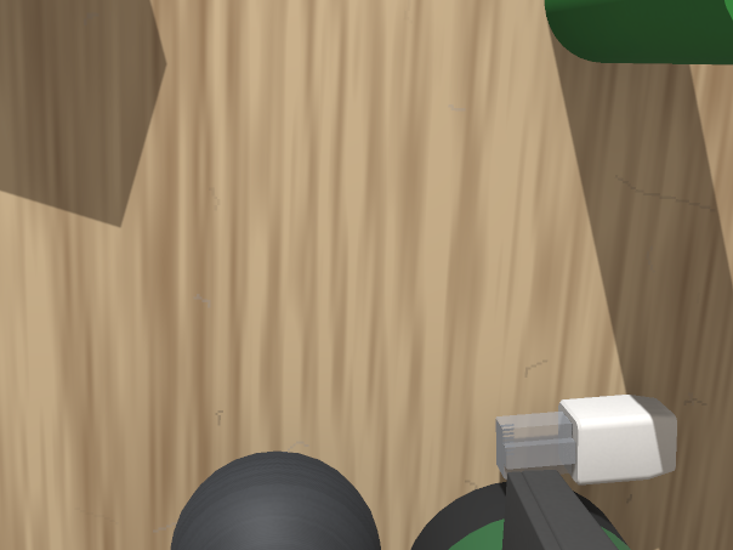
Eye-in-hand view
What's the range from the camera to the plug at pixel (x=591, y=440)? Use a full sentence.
Seen from the camera, the plug at pixel (x=591, y=440) lies at a depth of 186 millimeters.
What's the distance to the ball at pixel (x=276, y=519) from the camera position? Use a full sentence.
The ball at pixel (x=276, y=519) is at a depth of 160 millimeters.
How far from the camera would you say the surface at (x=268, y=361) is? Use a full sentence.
The surface at (x=268, y=361) appears at a camera distance of 189 millimeters.
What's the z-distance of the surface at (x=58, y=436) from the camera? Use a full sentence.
Looking through the camera, the surface at (x=58, y=436) is about 188 millimeters away.
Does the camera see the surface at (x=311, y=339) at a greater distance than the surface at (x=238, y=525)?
yes
